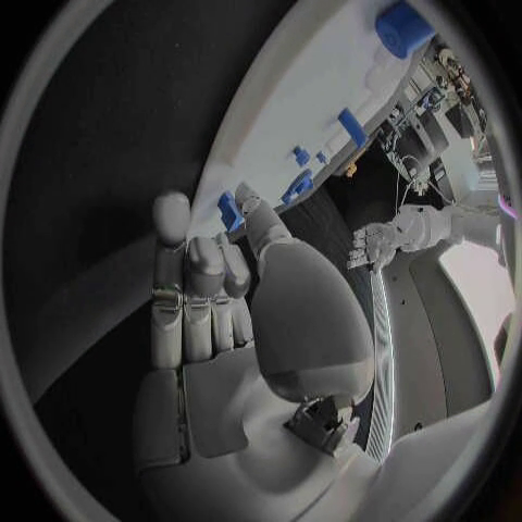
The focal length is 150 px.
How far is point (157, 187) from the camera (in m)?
0.076
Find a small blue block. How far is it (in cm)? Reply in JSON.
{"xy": [303, 182], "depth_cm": 26.9}
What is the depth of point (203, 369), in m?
0.077
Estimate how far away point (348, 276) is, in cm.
138.4
